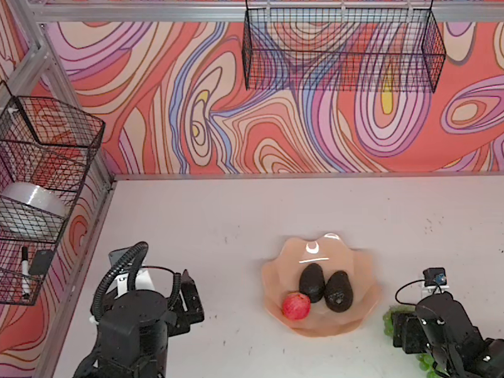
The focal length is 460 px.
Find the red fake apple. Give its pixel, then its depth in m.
(295, 306), 0.917 m
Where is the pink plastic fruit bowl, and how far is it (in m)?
(324, 285), 0.975 m
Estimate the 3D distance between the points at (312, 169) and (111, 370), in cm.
86.0
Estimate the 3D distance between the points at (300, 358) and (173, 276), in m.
0.414
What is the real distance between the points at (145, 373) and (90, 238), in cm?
73.8
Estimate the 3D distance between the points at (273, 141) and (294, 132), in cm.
6.0
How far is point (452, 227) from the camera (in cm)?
112.9
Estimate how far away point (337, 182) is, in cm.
127.2
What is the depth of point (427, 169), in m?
1.280
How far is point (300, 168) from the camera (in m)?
1.274
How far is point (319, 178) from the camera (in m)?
1.274
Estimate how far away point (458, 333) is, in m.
0.654
